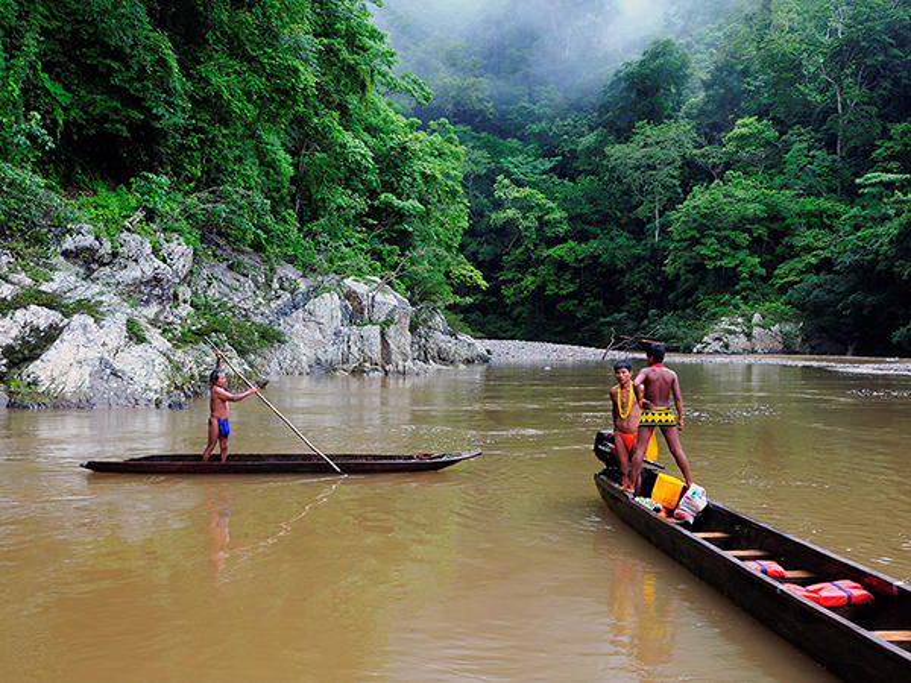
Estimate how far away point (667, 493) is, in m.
5.58
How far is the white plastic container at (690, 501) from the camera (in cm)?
509.8
